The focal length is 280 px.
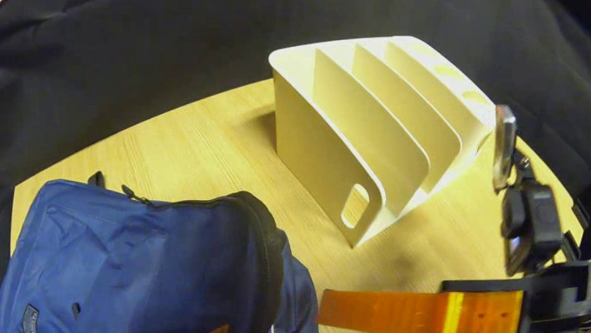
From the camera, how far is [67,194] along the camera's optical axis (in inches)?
10.77

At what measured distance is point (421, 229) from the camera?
0.394m

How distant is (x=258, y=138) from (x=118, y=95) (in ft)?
0.900

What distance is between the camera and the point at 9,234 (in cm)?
35.0

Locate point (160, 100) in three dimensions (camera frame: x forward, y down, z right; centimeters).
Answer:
(49.0, -15.9, -25.4)

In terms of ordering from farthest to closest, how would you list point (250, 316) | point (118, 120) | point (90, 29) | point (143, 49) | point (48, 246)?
point (118, 120) → point (143, 49) → point (90, 29) → point (48, 246) → point (250, 316)

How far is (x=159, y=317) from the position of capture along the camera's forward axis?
199 millimetres

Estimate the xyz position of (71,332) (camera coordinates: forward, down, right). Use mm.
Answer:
(170, 194, -232)

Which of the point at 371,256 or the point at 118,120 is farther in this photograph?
the point at 118,120

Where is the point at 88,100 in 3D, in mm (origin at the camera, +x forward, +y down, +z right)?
(375, -153, -343)

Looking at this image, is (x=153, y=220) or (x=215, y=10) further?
(x=215, y=10)

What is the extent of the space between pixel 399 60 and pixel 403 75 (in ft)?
0.112

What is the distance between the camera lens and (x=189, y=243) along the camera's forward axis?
0.258 m

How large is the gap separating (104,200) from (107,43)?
0.905ft

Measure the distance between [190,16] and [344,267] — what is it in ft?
1.591

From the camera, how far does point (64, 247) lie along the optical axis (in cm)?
23.3

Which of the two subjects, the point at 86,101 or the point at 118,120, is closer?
the point at 86,101

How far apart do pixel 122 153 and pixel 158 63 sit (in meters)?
0.210

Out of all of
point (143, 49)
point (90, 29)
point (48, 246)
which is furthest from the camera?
point (143, 49)

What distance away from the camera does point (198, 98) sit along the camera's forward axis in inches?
21.85

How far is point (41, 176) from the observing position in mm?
402

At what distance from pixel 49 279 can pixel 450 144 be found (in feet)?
1.843

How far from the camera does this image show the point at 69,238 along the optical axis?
24.1cm
